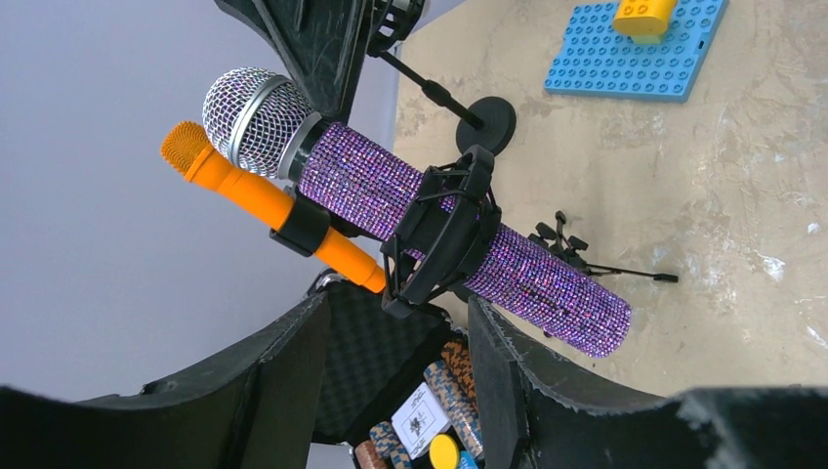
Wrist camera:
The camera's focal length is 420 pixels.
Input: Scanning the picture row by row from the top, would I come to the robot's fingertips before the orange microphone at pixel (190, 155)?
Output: No.
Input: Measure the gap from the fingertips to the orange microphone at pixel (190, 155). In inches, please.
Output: 11.2 inches.
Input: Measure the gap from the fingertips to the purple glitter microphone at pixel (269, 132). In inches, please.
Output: 4.1 inches.
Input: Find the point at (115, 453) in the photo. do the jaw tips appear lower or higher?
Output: Higher.
